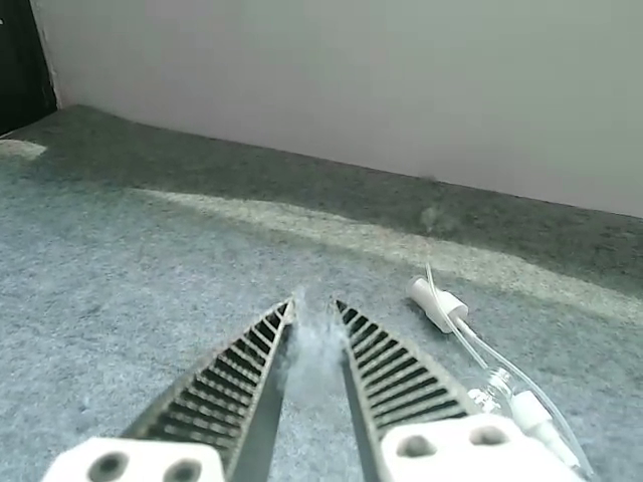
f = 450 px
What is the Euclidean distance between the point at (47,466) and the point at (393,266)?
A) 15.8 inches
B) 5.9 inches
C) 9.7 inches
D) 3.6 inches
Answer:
C) 9.7 inches
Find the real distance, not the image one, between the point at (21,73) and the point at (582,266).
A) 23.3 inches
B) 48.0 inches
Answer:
A) 23.3 inches
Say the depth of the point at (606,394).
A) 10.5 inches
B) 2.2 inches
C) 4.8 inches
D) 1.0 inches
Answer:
A) 10.5 inches
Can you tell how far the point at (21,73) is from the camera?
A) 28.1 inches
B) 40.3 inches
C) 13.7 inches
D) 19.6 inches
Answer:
D) 19.6 inches
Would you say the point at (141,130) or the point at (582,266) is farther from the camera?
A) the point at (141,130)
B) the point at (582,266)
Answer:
A) the point at (141,130)
